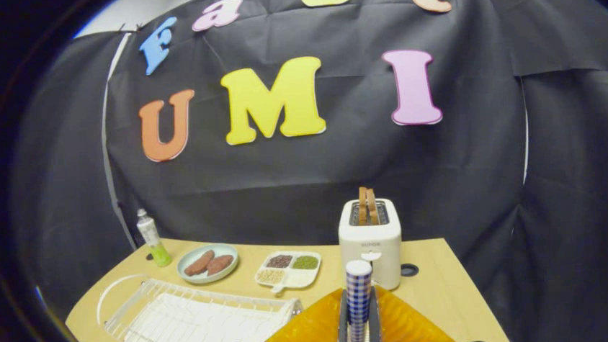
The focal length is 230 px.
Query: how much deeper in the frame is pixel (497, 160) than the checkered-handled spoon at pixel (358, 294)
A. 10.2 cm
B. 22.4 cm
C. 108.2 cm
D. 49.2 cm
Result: D
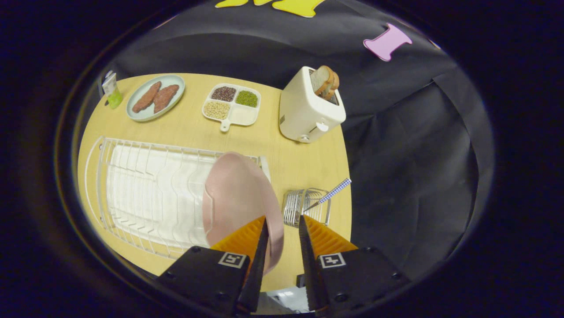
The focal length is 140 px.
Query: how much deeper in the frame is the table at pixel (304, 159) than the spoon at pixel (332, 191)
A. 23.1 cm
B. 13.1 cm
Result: B
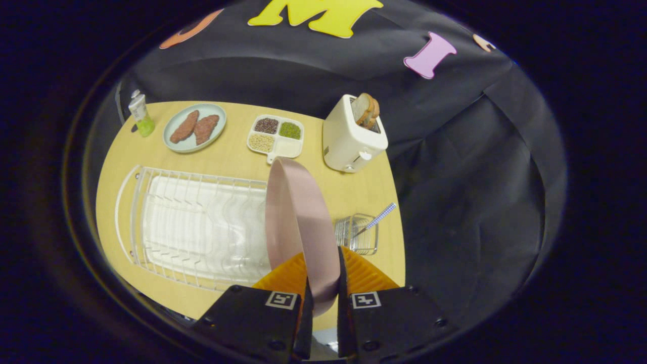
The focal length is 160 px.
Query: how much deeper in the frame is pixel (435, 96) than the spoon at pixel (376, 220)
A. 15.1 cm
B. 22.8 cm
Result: A
